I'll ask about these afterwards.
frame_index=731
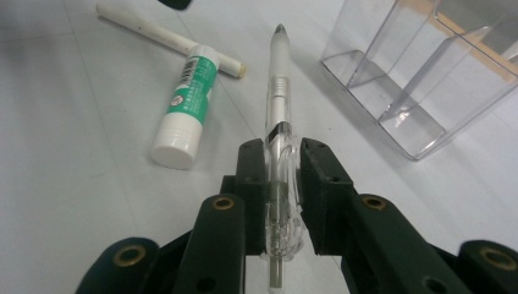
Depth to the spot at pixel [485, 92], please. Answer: 148 millimeters
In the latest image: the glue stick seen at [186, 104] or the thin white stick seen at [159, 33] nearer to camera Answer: the glue stick
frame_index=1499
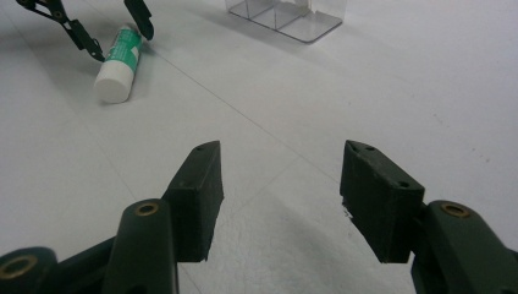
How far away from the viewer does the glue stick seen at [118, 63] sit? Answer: 219 millimeters
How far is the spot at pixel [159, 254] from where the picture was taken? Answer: 52 millimeters
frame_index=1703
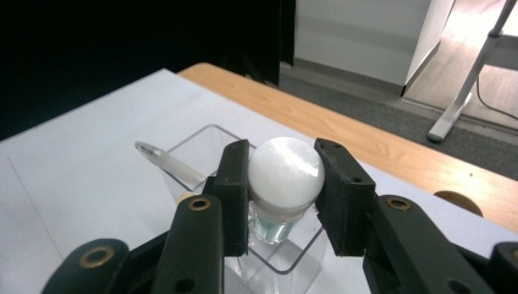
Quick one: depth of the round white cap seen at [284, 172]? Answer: 90 millimeters
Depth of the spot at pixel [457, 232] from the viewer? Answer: 249 millimeters
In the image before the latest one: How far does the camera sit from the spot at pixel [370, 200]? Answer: 81 millimeters
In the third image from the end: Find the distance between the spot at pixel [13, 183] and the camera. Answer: 147 millimeters
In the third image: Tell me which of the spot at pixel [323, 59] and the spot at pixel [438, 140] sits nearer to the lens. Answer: the spot at pixel [438, 140]
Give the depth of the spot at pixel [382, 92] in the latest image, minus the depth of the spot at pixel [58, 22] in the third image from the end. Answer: 1367 millimeters
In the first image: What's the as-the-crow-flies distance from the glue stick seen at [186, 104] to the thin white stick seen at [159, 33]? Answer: 100 millimeters
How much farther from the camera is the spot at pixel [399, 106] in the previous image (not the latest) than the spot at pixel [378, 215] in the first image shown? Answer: 127 millimeters
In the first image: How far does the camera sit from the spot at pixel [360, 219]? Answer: 61 millimeters
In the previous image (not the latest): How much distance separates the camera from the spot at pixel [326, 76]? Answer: 218 millimeters
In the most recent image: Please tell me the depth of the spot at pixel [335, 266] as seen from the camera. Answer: 234 millimeters
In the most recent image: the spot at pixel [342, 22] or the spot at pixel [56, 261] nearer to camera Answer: the spot at pixel [56, 261]
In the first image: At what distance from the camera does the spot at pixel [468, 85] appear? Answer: 154 millimeters
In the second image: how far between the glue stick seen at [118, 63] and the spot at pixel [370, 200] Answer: 222 millimeters
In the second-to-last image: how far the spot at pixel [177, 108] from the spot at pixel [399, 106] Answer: 167 millimeters
